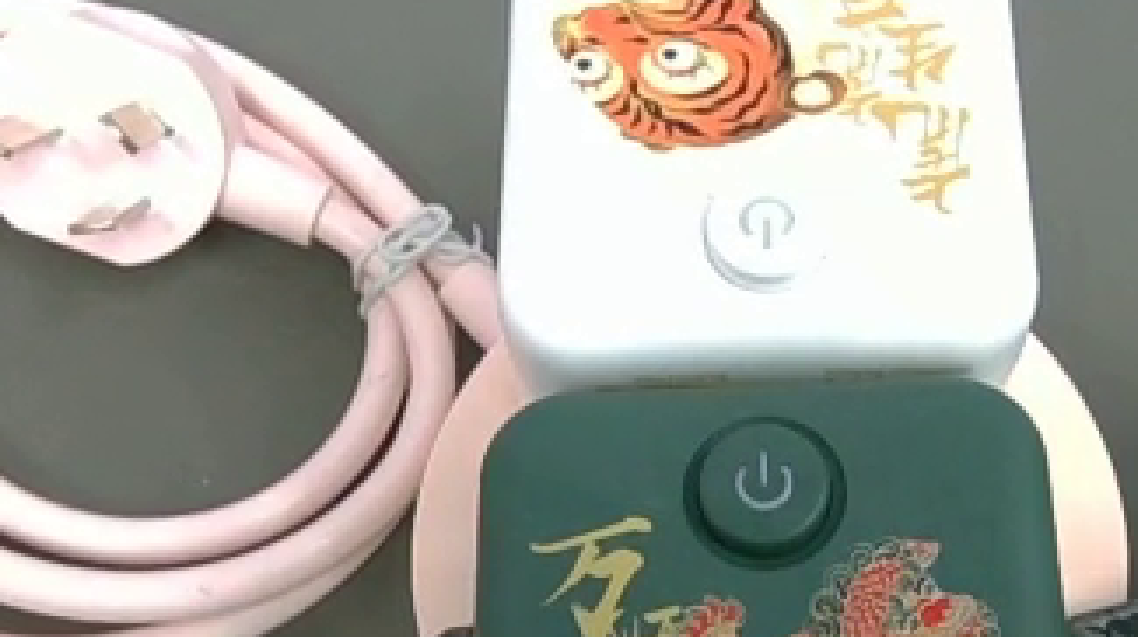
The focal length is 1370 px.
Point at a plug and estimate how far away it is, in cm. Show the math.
Position in the image: (99, 117)
Edge pixels: (59, 244), (139, 16)
Span in pixels = √((139 − 59)² + (244 − 16)²) = 242 px
Physical span ≈ 3.8 cm
Depth = focal length × physical span / span in pixels = 1370 × 3.8 / 242 = 21.5 cm
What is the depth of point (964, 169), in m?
0.14
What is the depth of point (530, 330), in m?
0.14
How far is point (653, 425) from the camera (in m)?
0.13
